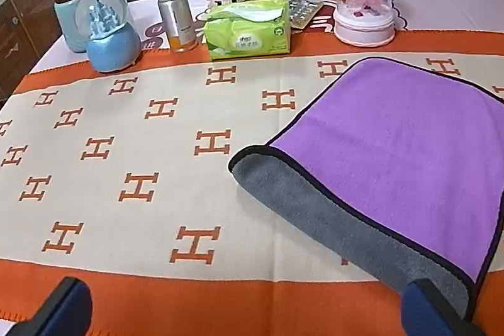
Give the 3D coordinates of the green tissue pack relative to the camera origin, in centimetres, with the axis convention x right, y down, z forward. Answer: 0.3, -22.2, 58.3
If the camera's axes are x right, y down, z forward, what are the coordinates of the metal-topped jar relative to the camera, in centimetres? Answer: -12.3, -26.4, 63.9
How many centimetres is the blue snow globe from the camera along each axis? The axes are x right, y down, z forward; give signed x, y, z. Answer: -23.8, -24.6, 63.1
